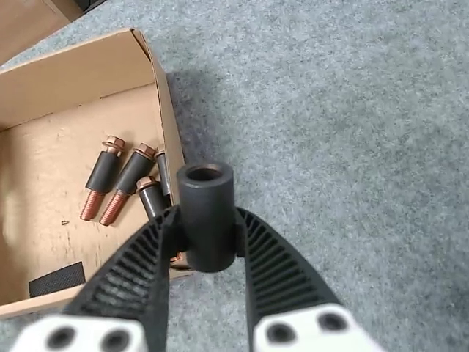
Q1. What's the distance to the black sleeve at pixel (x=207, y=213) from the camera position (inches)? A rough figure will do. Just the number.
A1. 5

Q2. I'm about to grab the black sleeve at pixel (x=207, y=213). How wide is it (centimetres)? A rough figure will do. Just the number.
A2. 2

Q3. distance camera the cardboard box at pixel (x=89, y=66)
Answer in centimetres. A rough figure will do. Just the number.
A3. 29

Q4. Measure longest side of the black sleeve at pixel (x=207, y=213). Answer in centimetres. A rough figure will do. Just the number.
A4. 4

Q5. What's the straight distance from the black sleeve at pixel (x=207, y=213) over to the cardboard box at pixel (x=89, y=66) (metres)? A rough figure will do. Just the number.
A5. 0.23

